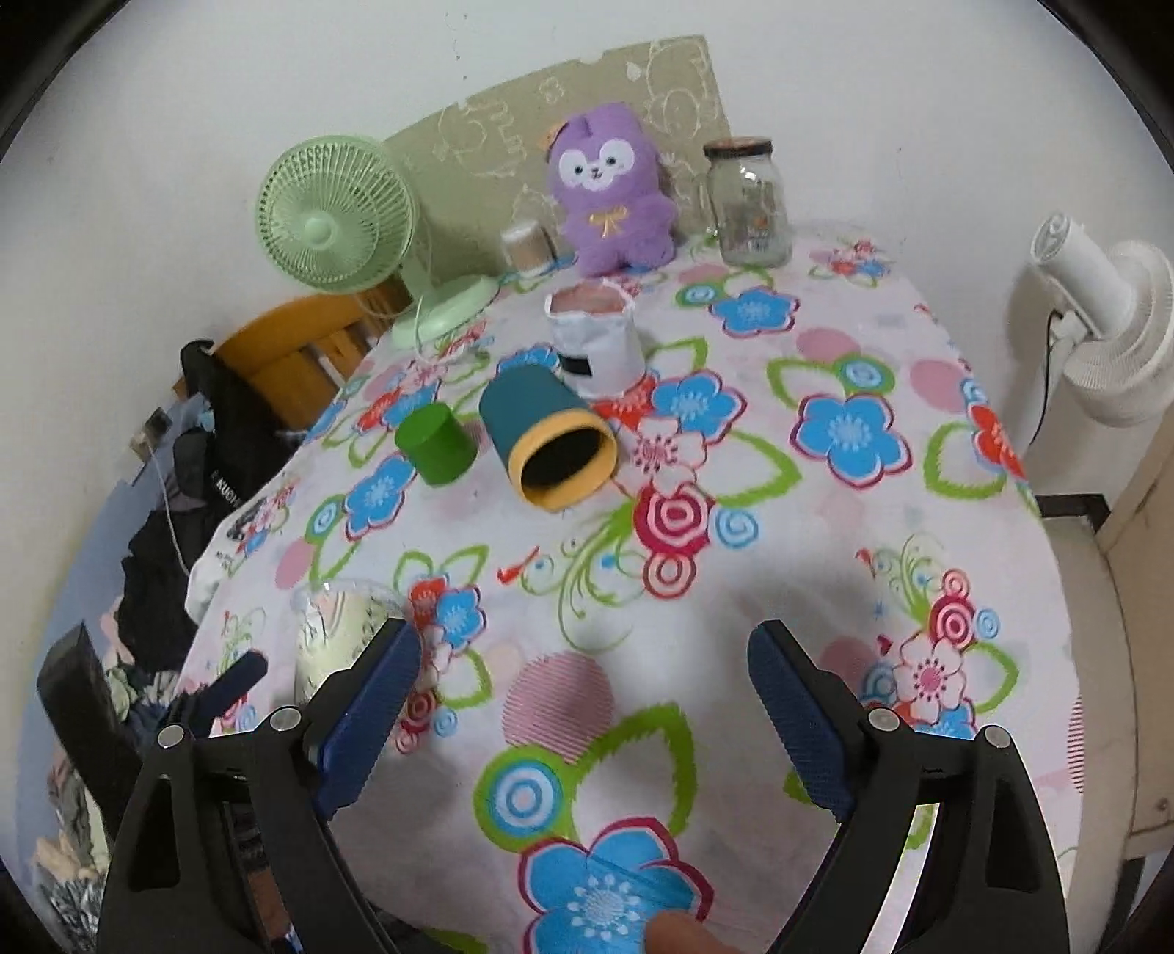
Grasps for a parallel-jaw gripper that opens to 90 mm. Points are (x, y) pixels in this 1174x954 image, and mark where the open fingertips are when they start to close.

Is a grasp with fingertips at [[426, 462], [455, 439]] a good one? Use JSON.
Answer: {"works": false, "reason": "too_narrow"}

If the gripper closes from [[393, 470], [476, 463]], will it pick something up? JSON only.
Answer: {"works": true}

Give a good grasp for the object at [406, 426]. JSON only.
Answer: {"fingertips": [[406, 478], [475, 423]]}

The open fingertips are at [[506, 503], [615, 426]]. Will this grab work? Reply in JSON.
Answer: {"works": true}

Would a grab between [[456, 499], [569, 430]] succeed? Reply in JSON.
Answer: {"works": false, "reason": "finger_hits_object"}

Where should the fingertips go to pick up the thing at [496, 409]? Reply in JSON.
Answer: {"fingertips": [[486, 459], [594, 401]]}

